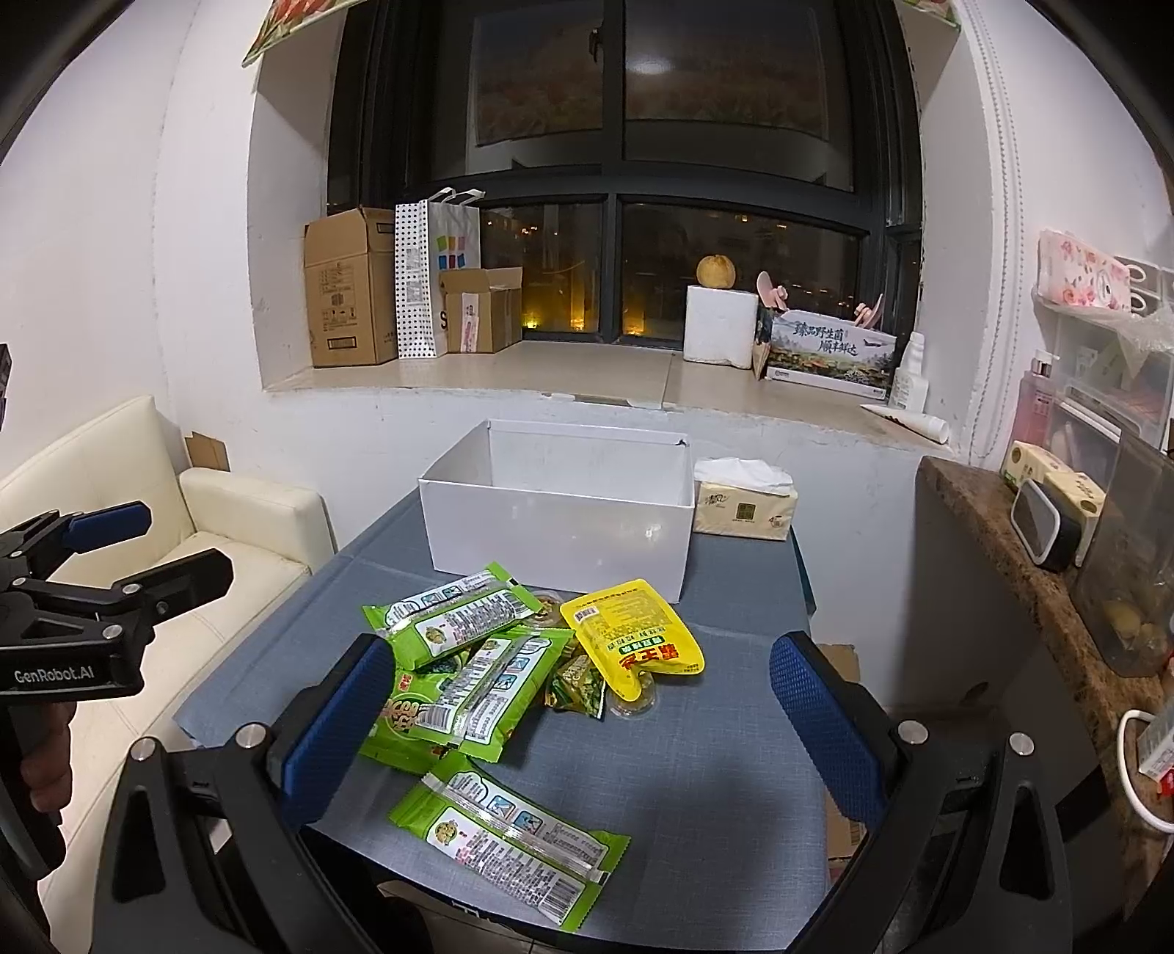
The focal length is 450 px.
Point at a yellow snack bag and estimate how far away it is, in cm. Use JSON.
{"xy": [625, 627], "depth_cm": 36.3}
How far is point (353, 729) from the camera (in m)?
0.08
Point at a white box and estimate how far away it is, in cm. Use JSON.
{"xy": [577, 508], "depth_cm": 43.2}
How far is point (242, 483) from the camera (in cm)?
95.6
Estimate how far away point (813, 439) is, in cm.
64.4
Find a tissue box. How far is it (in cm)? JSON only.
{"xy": [727, 511], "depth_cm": 56.8}
